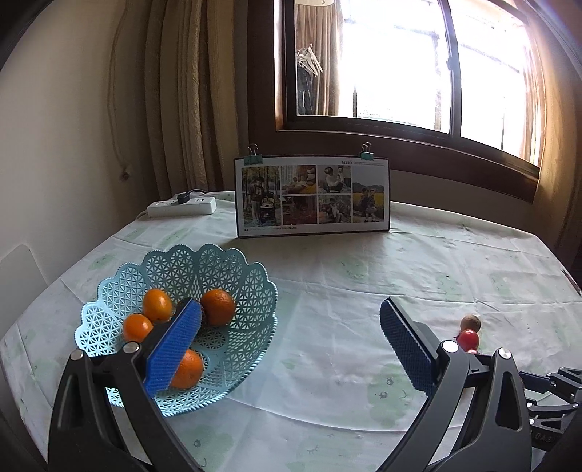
Q1. To get the white power strip to the horizontal middle of the wrist-camera image, which way does it need to be moved sideways?
A1. right

Q2. Assuming the white power strip stays put, should the round brown fruit at (217, 302) be carried down or up in the picture to reach it?
A2. up

Q3. To get to the round brown fruit at (217, 302), what vertical direction in the photo does the clipped photo board at (283, 194) need to move in?
A3. down

